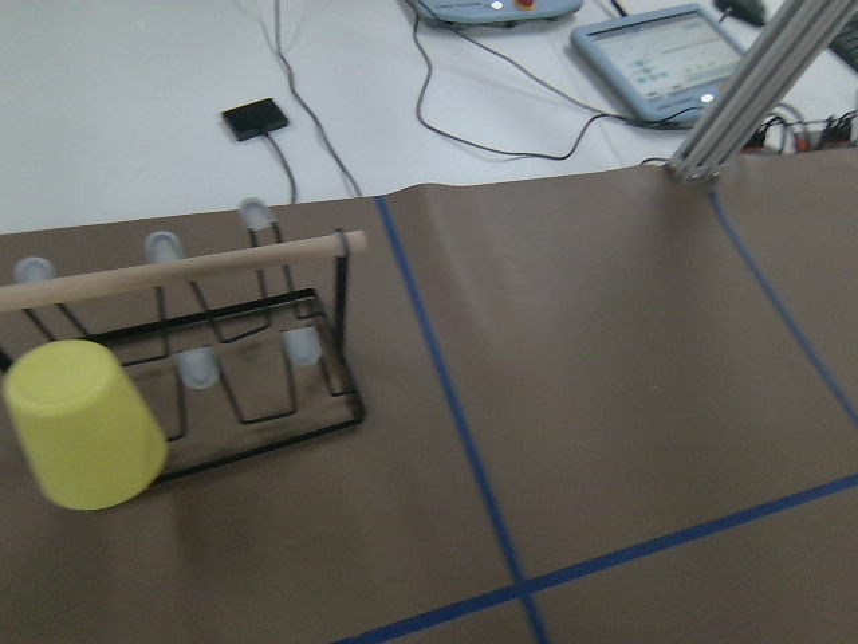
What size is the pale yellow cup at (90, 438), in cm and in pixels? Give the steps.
Physical span ≈ 11.2 cm
Endpoints: (43, 344), (121, 500)
Span in the image = √((121 − 43)² + (500 − 344)²) = 174 px
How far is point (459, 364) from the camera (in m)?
0.556
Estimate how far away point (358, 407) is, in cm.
52.5
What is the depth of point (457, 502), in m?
0.498
